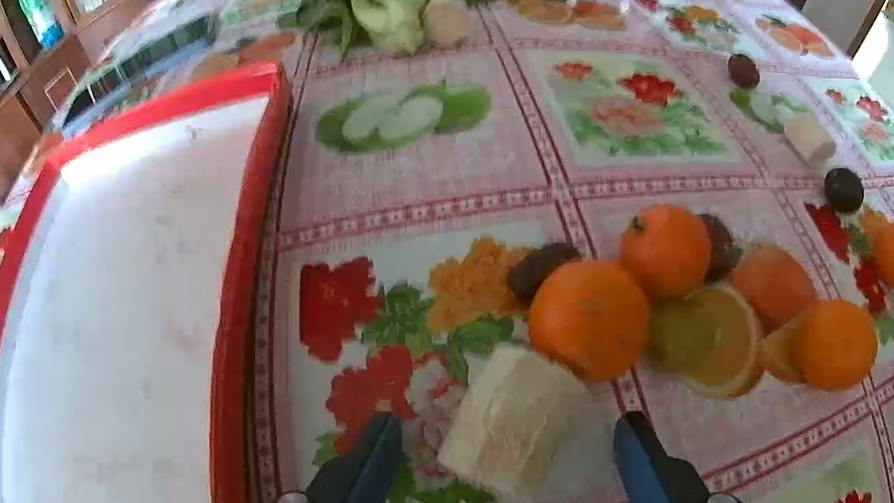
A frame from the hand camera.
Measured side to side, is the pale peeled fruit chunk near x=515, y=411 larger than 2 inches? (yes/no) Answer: no
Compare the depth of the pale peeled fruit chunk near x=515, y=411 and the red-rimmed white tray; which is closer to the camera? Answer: the pale peeled fruit chunk
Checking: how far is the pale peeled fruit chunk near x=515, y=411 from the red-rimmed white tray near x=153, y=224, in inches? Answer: 7.5 inches
